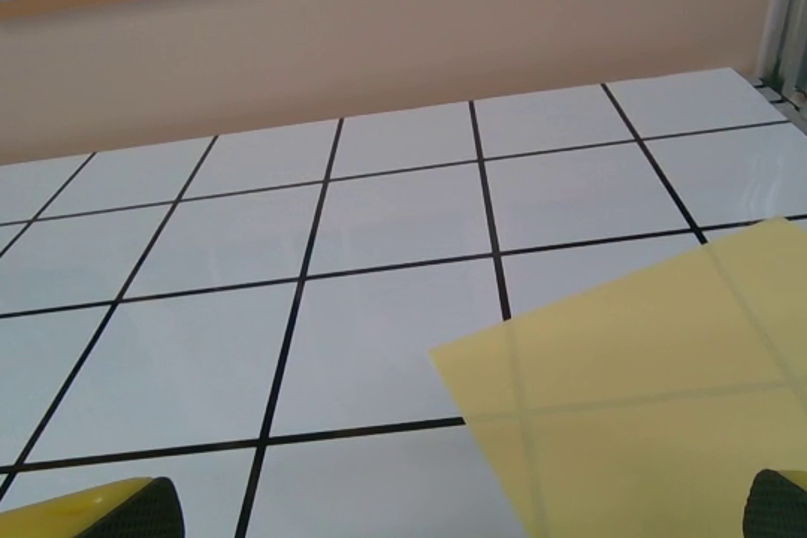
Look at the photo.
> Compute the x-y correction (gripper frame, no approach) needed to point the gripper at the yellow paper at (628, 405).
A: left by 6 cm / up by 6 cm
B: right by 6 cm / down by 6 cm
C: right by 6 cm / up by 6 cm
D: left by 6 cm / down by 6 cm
B
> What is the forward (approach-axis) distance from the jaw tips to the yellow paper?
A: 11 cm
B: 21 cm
A
